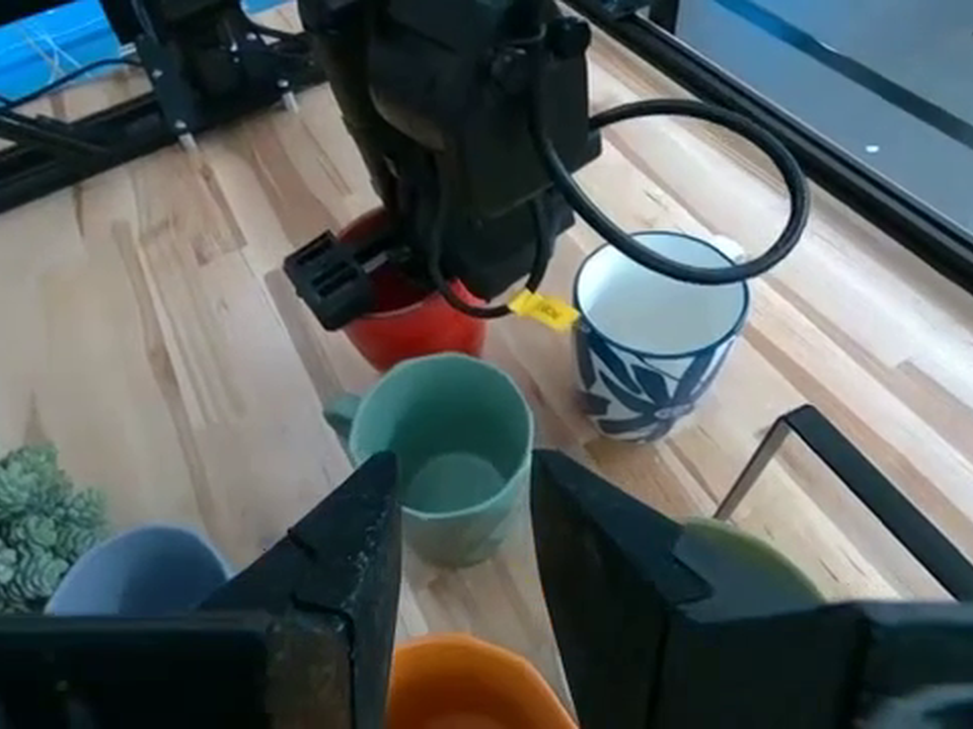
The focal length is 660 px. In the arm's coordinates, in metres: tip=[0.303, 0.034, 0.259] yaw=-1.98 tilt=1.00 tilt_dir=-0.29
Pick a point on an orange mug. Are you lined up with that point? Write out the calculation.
Orange mug: at (465, 685)
Going straight down, the gripper lands at: (512, 655)
Error right in the picture ≈ -0.020 m
Error up in the picture ≈ -0.002 m
Picture right, in the arm's axes = (cos(yaw), sin(yaw)) = (cos(-1.98), sin(-1.98)) = (-0.398, -0.917)
Picture up, in the arm's axes = (-sin(yaw), cos(yaw)) = (0.917, -0.398)
Move = error right × picture right + error up × picture up = -0.020 × (-0.398, -0.917) + (-0.002) × (0.917, -0.398) = (0.006, 0.019) m
Target = tip + move = (0.303, 0.034) + (0.006, 0.019) = (0.309, 0.053) m
Length of the move = √(0.006² + 0.019²) = 0.01992 m
Lined up (within 0.02 m)? 0.01992 < 0.02, so yes
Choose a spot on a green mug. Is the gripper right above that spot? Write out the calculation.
Green mug: at (442, 414)
Going straight down, the gripper lands at: (512, 655)
Error right in the picture ≈ -0.031 m
Error up in the picture ≈ 0.147 m
Picture right, in the arm's axes = (cos(yaw), sin(yaw)) = (cos(-1.98), sin(-1.98)) = (-0.398, -0.917)
Picture up, in the arm's axes = (-sin(yaw), cos(yaw)) = (0.917, -0.398)
Move = error right × picture right + error up × picture up = -0.031 × (-0.398, -0.917) + 0.147 × (0.917, -0.398) = (0.147, -0.030) m
Target = tip + move = (0.303, 0.034) + (0.147, -0.030) = (0.450, 0.004) m
Length of the move = √(0.147² + (-0.030)²) = 0.150 m
Lined up (within 0.02 m)? 0.150 ≥ 0.02, so no
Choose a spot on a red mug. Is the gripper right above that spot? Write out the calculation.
Red mug: at (416, 327)
Going straight down, the gripper lands at: (512, 655)
Error right in the picture ≈ -0.039 m
Error up in the picture ≈ 0.178 m
Picture right, in the arm's axes = (cos(yaw), sin(yaw)) = (cos(-1.98), sin(-1.98)) = (-0.398, -0.917)
Picture up, in the arm's axes = (-sin(yaw), cos(yaw)) = (0.917, -0.398)
Move = error right × picture right + error up × picture up = -0.039 × (-0.398, -0.917) + 0.178 × (0.917, -0.398) = (0.179, -0.035) m
Target = tip + move = (0.303, 0.034) + (0.179, -0.035) = (0.482, -0.001) m
Length of the move = √(0.179² + (-0.035)²) = 0.182 m
Lined up (within 0.02 m)? 0.182 ≥ 0.02, so no
